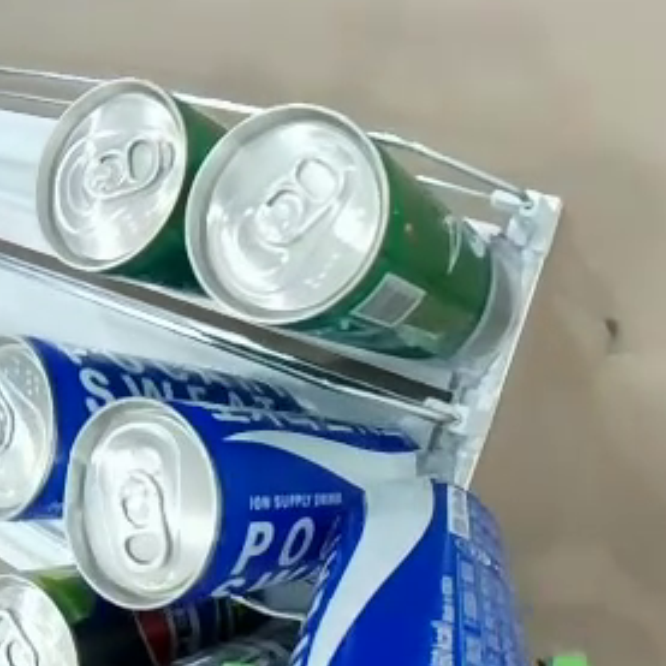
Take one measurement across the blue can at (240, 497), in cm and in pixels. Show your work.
Actual span ≈ 4.5 cm
Edges: (233, 595), (247, 408)
Span in the image = √((247 - 233)² + (595 - 408)²) = 188 px
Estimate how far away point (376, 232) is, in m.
0.188
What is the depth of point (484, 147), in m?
0.323
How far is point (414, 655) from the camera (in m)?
0.129
